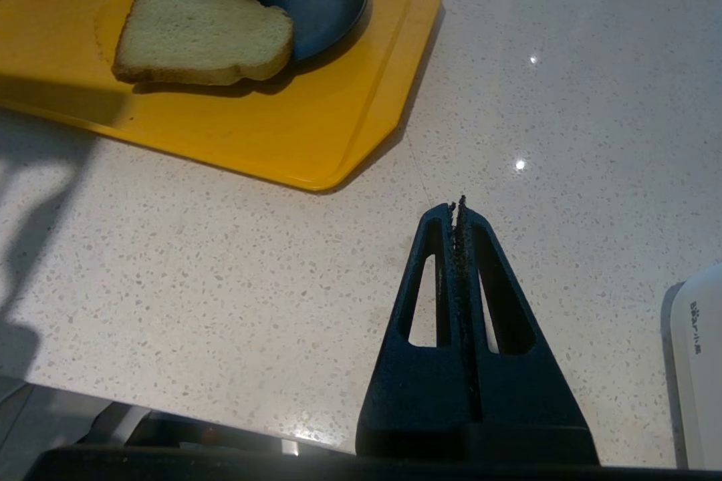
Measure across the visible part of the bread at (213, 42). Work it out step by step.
Actual span ≈ 13.1 cm
Edge pixels: (118, 42), (292, 42)
Apparent span = 292 - 118 = 174 px
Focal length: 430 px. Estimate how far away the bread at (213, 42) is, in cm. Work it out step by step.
Depth = focal length × actual span / apparent span = 430 × 13.1 / 174 = 32.4 cm
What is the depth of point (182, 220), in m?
0.31
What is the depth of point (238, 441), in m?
0.28
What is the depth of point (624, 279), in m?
0.32
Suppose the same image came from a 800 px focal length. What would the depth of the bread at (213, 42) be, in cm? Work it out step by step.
Depth = focal length × actual span / apparent span = 800 × 13.1 / 174 = 60.2 cm
